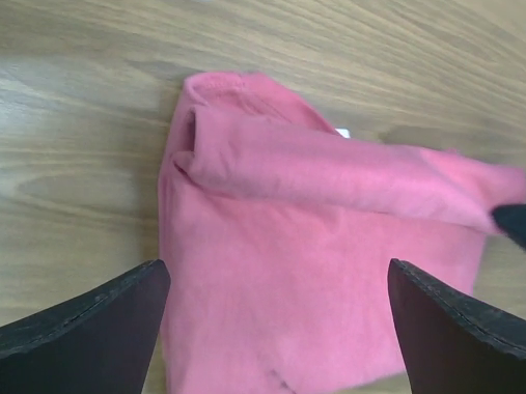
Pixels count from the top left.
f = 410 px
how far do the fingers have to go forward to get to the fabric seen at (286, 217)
8.4 cm

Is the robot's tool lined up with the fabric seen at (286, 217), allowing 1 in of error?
Nope

